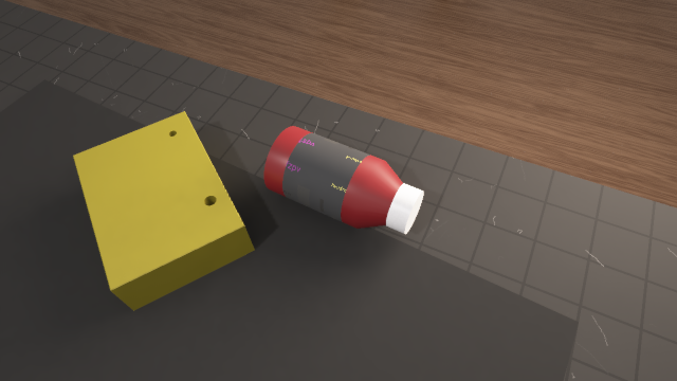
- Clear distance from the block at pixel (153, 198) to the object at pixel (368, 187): 2.5 cm
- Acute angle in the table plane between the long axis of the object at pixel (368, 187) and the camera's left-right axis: 29 deg
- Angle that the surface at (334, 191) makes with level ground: 48 deg
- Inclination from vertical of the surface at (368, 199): 41 deg
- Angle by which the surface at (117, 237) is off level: 0 deg
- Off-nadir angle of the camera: 36 deg
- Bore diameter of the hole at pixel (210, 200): 0.8 cm
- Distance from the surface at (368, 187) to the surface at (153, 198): 14.1 cm
